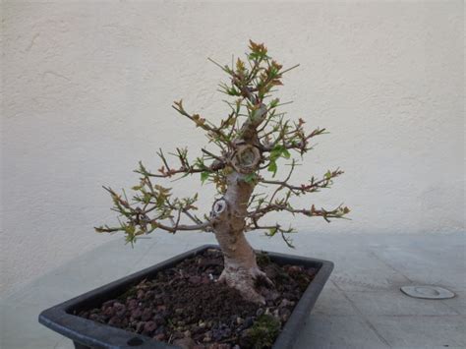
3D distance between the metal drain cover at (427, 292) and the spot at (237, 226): 46.1 cm
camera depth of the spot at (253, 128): 63.1 cm
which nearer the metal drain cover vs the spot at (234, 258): The spot at (234, 258)
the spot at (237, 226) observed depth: 66.1 cm
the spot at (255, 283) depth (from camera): 67.5 cm
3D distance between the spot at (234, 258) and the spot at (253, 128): 18.8 cm
